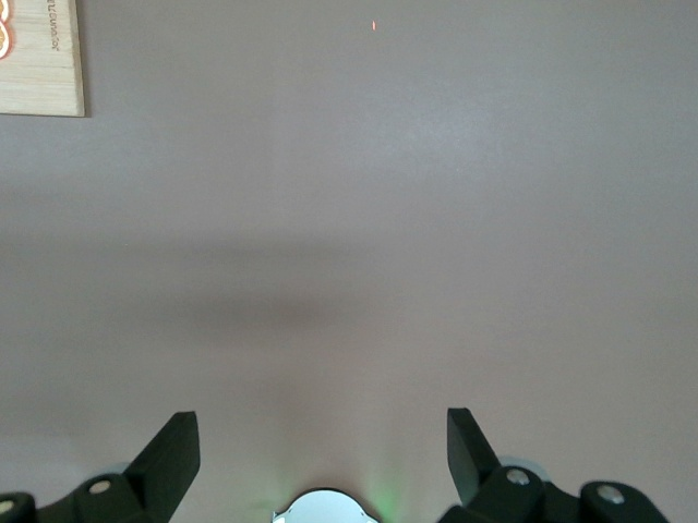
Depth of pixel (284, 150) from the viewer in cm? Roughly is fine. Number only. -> 61
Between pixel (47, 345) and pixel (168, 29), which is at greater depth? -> pixel (47, 345)
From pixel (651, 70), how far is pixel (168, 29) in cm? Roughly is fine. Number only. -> 67
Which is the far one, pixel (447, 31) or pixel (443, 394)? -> pixel (443, 394)
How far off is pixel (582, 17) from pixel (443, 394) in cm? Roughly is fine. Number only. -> 58
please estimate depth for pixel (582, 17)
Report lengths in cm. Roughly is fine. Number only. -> 56
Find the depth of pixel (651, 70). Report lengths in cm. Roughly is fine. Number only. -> 57
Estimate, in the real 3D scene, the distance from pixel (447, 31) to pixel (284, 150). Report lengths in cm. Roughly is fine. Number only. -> 28
